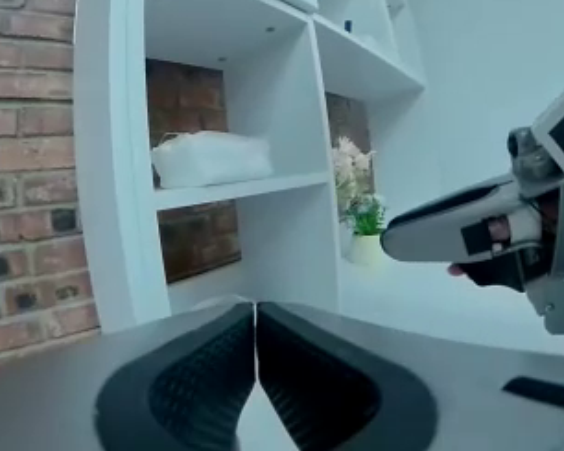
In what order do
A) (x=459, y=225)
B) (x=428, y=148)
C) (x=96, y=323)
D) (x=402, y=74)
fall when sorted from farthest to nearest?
1. (x=428, y=148)
2. (x=402, y=74)
3. (x=96, y=323)
4. (x=459, y=225)

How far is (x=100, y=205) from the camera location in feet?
0.790

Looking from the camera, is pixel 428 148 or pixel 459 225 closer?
pixel 459 225

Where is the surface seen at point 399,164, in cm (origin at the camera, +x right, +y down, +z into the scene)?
(43.8, -21.4, 98.6)

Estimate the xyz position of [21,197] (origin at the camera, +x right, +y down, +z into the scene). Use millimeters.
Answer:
(-409, -26, 333)

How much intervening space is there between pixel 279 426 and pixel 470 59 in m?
1.090

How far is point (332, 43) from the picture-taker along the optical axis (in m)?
0.458

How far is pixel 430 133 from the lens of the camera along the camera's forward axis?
88.5cm

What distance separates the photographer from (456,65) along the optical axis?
775mm

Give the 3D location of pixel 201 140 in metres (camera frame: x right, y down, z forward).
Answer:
(-0.073, -0.077, 0.239)

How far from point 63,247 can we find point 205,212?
0.296m

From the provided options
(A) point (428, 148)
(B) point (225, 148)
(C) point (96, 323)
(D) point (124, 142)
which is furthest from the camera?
(A) point (428, 148)

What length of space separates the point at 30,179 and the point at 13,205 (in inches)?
1.95

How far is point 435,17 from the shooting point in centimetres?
75.2

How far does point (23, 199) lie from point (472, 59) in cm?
124.5

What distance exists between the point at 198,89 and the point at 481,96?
0.894 metres

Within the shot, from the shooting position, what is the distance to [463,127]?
825 mm

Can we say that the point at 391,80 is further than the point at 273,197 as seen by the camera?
Yes

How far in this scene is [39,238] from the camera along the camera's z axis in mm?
362

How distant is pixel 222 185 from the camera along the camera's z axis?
0.259m

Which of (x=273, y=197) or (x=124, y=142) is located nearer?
(x=124, y=142)

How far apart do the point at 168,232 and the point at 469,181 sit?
0.939 m

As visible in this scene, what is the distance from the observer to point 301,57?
0.371 metres
